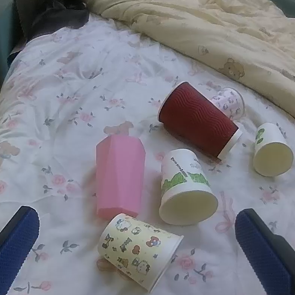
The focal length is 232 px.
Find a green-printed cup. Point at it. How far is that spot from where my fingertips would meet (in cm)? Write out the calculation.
Where the fingertips would meet: pixel (136, 203), depth ≈ 13.1 cm
Green-printed cup: pixel (184, 188), depth ≈ 24.5 cm
Forward = object depth - fingertip depth = 24.5 - 13.1 = 11.4 cm
Right of the fingertips ≈ 5.3 cm
Down from the fingertips ≈ 1.4 cm
Straight-line distance = sqrt(forward^2 + right^2 + down^2) = sqrt(11.4^2 + 5.3^2 + 1.4^2) = 12.6 cm
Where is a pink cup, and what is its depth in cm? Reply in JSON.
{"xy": [119, 175], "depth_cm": 26.6}
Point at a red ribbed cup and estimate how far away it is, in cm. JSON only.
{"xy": [198, 119], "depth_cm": 35.3}
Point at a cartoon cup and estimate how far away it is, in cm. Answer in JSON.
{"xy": [139, 249], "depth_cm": 20.0}
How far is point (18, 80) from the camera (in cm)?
42.5
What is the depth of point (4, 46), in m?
0.44
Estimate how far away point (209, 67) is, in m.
0.57
